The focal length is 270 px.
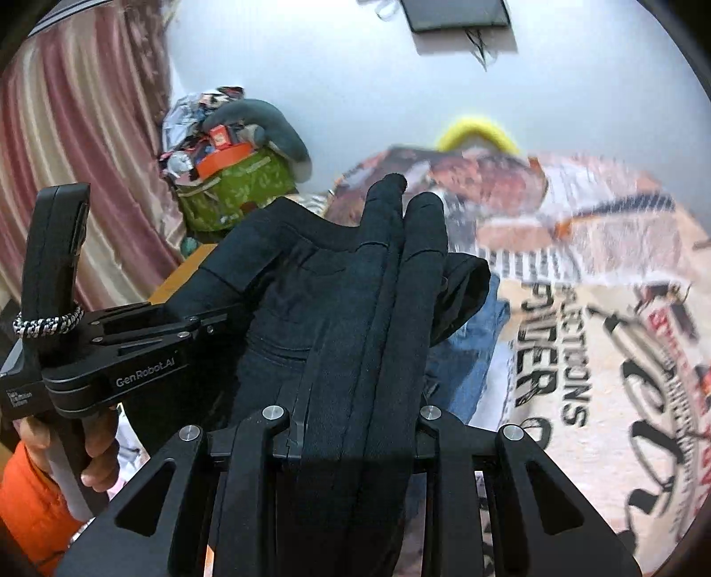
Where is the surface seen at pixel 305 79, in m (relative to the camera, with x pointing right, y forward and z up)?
(-0.202, 1.025, 1.046)

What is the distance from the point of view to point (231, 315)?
0.574ft

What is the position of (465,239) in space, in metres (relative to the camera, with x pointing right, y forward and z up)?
(0.165, 0.356, 0.077)

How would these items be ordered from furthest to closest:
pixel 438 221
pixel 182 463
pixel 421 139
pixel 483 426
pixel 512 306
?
pixel 421 139
pixel 512 306
pixel 483 426
pixel 438 221
pixel 182 463

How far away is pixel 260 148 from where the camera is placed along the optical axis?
1.230 meters

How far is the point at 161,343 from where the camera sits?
109 mm

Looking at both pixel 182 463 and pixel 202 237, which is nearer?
pixel 182 463

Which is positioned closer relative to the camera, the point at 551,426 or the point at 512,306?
the point at 551,426

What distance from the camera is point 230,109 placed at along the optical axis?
1.055 m

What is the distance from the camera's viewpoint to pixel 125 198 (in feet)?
3.468

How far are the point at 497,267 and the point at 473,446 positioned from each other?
31.4 cm

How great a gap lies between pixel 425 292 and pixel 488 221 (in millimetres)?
323

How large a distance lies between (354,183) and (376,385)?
488mm

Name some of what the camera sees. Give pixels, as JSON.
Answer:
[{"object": "orange sleeve", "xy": [31, 502]}, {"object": "black pants", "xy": [320, 275]}, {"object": "curtain", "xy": [67, 133]}, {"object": "printed cover", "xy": [600, 355]}]

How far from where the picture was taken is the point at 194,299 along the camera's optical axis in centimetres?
17.3

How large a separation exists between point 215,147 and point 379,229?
1.351 meters

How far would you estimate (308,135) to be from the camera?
1.255 m

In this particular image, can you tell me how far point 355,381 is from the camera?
0.269 feet
